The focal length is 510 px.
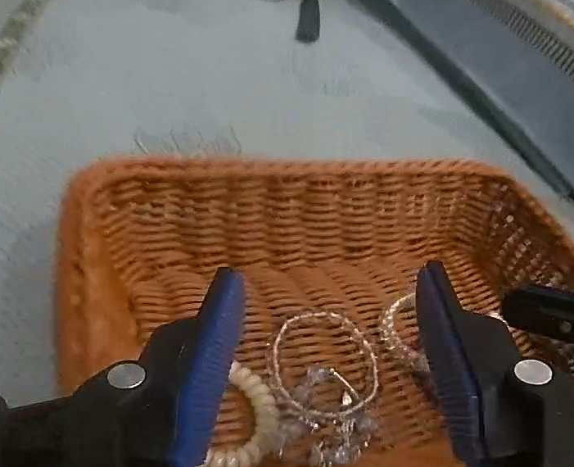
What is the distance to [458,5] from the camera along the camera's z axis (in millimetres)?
736

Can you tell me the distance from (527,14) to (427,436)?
620 millimetres

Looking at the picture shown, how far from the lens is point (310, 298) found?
0.910 ft

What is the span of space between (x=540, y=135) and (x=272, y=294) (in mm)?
461

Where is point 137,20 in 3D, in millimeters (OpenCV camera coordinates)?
(-195, -263, 580)

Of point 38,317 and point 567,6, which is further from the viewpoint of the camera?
point 567,6

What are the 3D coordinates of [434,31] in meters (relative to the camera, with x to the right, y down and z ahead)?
(0.248, -0.338, 0.776)

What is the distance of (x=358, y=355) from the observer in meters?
0.246

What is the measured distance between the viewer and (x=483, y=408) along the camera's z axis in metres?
0.073

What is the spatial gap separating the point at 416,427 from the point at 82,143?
29.7cm

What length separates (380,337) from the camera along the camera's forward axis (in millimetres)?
255

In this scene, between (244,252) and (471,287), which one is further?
(471,287)

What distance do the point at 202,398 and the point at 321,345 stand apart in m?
0.165

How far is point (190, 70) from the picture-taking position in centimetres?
49.5

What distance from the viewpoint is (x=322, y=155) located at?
426 millimetres

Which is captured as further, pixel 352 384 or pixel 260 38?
pixel 260 38

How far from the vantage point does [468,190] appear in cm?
33.0

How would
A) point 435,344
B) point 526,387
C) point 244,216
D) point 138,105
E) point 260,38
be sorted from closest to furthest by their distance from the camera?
point 526,387
point 435,344
point 244,216
point 138,105
point 260,38

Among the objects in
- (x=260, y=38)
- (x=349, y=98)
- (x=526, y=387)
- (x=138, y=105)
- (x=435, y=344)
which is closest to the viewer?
(x=526, y=387)

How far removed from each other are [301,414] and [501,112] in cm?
54.7

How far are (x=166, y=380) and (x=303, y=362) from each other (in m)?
0.160

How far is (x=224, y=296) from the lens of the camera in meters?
0.112

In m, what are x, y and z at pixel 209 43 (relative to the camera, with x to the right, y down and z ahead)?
(-0.096, -0.223, 0.567)
